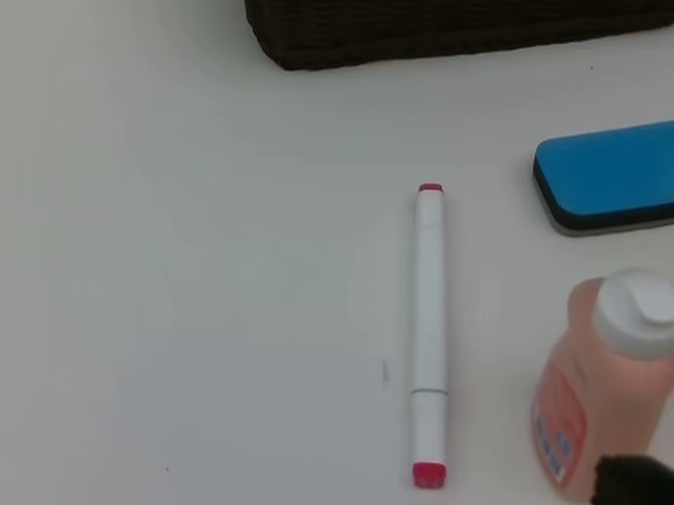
Considering only the pink bottle at (608, 388) and the blue eraser, is the pink bottle at (608, 388) in the background or the foreground?
(A) the foreground (B) the background
A
Turned upside down, would this picture show the blue eraser on the gripper's left?
(A) yes (B) no
A
Which side of the blue eraser do I put my fingers on to slide it closer to the gripper, right or left, in the camera view?
(A) right (B) left
A
Starting a slow upward pan at the bottom of the picture, which would a viewer see before the other: the blue eraser or the pink bottle at (608, 388)?
(A) the blue eraser (B) the pink bottle
B
Is the claim 'the pink bottle at (608, 388) is not on the right side of the photo' correct?
(A) no (B) yes
A
Swinging the camera left or right: which one points it more at the pink bottle at (608, 388)?
(A) left (B) right
B
